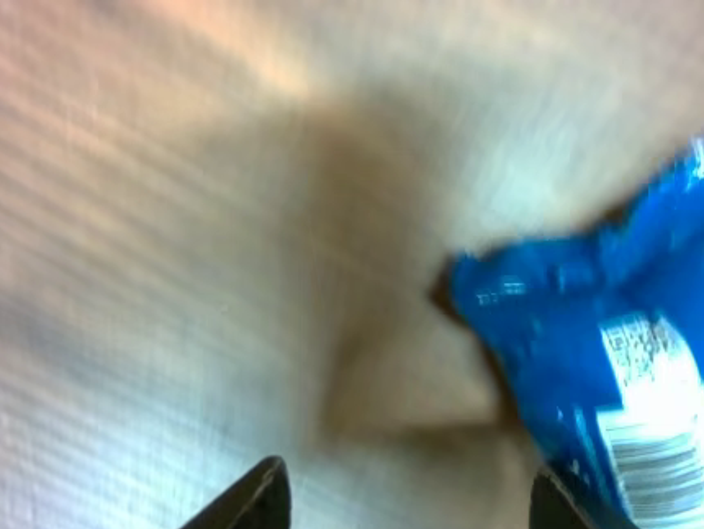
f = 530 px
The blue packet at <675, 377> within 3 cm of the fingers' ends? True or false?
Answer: False.
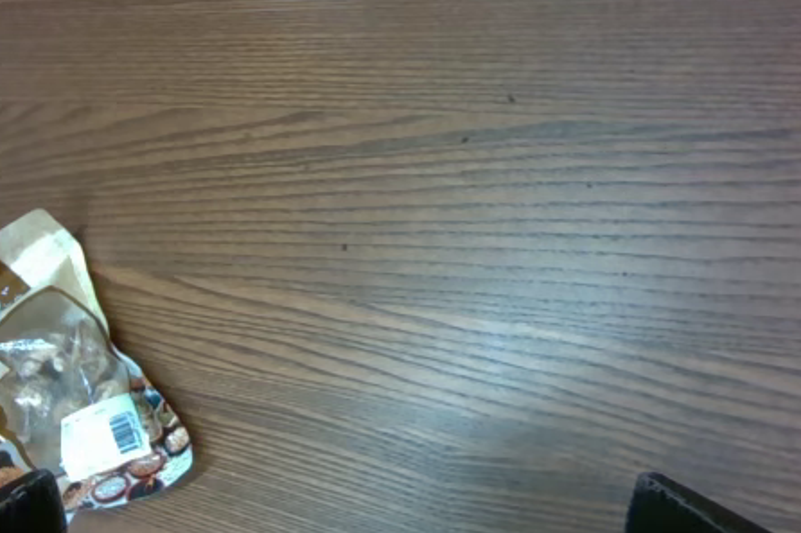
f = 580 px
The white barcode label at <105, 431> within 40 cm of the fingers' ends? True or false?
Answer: True.
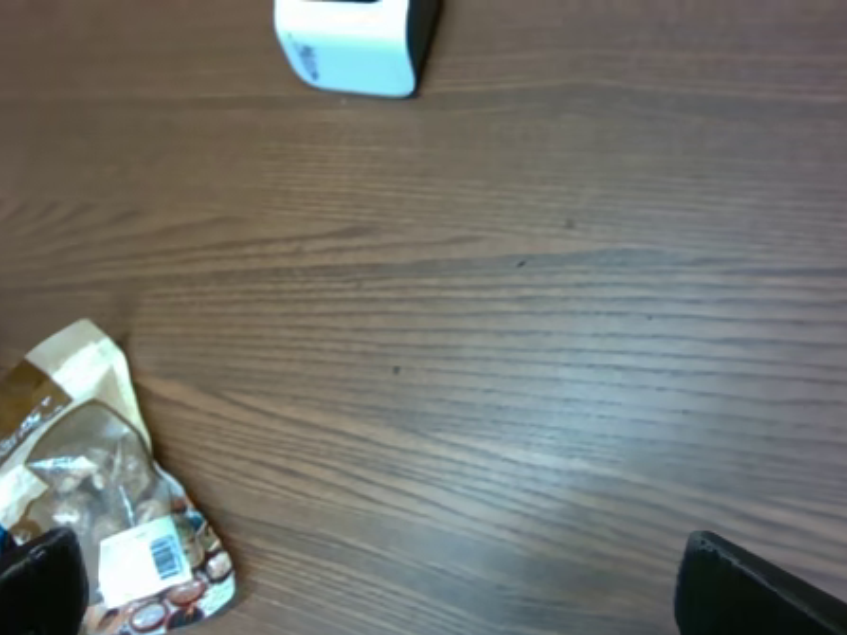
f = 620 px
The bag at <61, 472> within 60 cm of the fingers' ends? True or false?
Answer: True.
